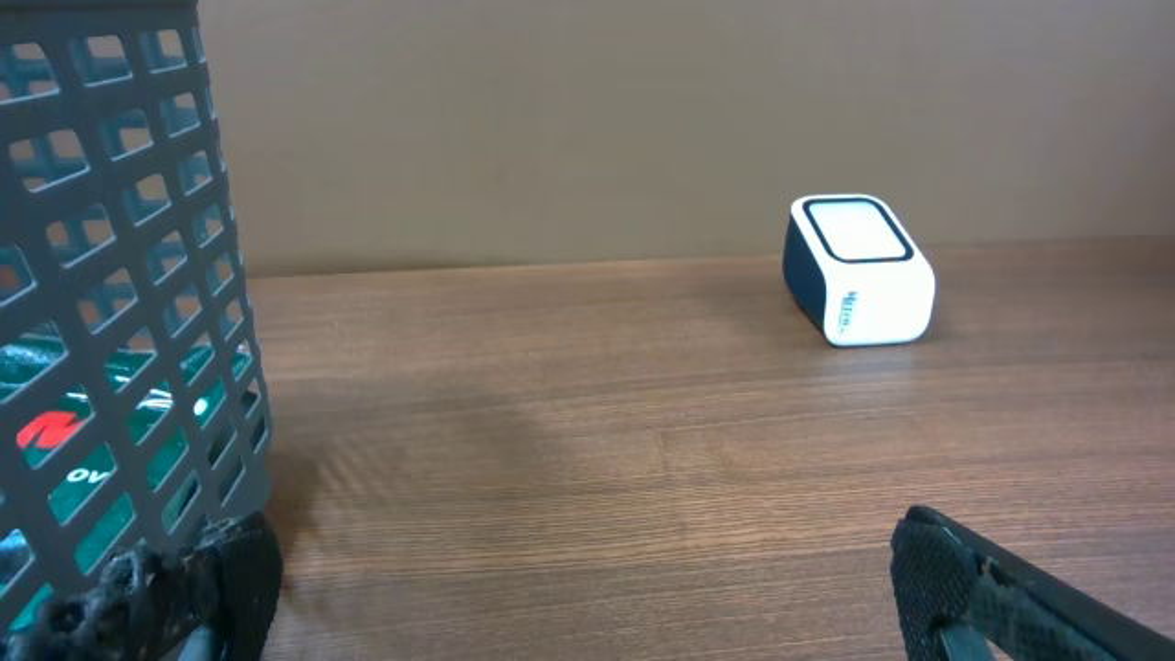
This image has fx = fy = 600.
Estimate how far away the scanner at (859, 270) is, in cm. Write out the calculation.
Real size ≈ 11.9 cm
Opposite edges: (783, 270), (933, 270)
Size in the image = 933 - 783 = 150 px
Depth = focal length * real size / size in the image = 600 * 11.9 / 150 = 47.6 cm
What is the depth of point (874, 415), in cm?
39.8
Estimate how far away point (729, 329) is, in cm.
50.2
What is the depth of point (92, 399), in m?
0.178
